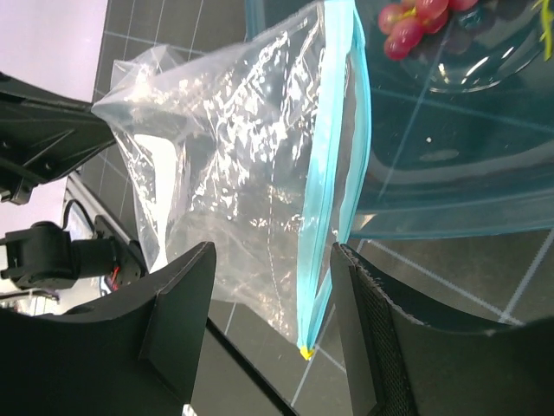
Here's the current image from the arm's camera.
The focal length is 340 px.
point (381, 66) → the zipper at (333, 146) length: 159 millimeters
measured depth of the zipper at (333, 146): 138 millimeters
distant one of point (134, 273), point (392, 46): point (134, 273)
lens-to-point (124, 249) distance: 536 millimeters
closer one (point (378, 274), point (145, 362)): point (145, 362)
